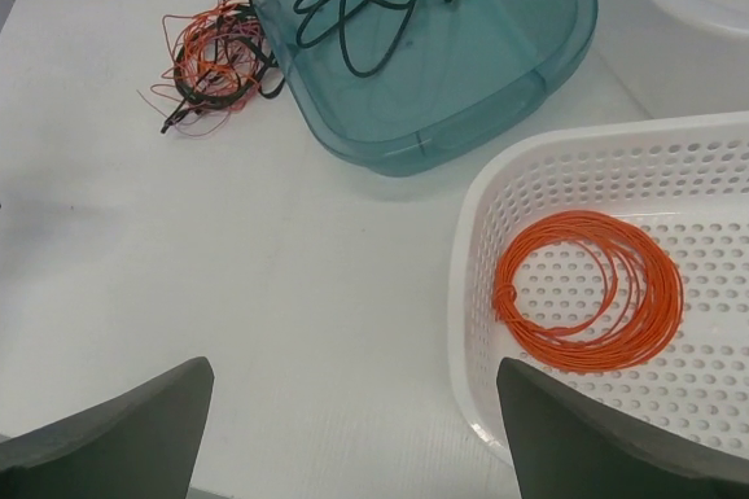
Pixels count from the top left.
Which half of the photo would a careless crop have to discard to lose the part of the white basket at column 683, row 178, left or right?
Right.
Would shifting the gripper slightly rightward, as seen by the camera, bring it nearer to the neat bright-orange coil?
Yes.
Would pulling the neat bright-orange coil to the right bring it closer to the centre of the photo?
No.
